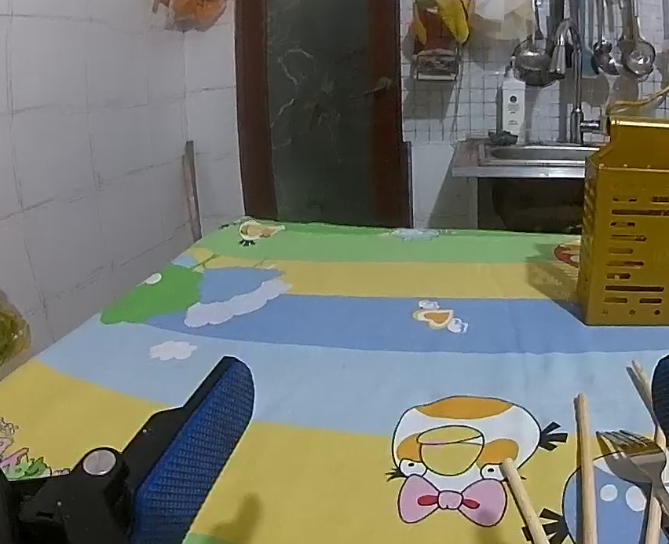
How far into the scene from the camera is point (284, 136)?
176.7 cm

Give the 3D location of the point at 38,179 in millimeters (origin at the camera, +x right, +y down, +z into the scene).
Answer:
(-845, -222, 1155)

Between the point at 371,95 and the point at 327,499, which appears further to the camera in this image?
the point at 371,95

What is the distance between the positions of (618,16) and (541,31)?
282mm

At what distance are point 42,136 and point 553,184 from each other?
4.503 ft

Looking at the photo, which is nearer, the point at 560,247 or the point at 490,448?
the point at 490,448

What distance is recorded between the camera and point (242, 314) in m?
0.437

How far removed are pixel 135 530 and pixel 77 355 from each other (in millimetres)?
361

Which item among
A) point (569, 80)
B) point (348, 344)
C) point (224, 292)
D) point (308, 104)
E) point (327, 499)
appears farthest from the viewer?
point (308, 104)

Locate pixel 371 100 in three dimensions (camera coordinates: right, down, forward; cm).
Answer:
(11.6, -59.6, 162.1)

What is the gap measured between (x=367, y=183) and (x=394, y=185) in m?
0.106

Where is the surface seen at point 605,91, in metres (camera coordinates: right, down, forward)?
(0.868, -0.590, 1.326)

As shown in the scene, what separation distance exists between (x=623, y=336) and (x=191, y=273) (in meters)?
0.439

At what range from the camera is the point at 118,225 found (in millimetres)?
1504

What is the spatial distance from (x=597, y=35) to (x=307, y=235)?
127.8cm

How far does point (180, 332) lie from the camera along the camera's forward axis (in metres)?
0.411

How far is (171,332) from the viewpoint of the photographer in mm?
409

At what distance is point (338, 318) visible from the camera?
1.359 ft

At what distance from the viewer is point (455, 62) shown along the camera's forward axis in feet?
4.340

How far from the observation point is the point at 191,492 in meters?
0.085

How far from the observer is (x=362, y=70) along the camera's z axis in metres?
1.595

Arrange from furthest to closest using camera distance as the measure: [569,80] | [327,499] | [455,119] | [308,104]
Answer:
[308,104]
[455,119]
[569,80]
[327,499]

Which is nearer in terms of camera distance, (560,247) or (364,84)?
(560,247)
